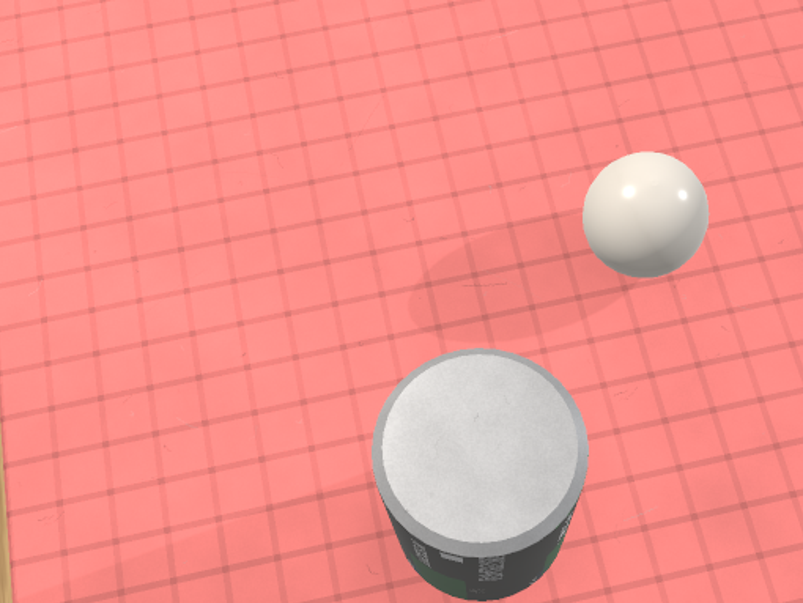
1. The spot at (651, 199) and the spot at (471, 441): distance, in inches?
6.1 inches
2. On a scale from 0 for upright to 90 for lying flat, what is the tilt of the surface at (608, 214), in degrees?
40 degrees
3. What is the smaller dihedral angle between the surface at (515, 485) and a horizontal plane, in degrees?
0 degrees
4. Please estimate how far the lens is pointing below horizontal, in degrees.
65 degrees
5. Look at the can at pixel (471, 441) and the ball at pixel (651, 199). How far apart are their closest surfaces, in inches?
3.4 inches
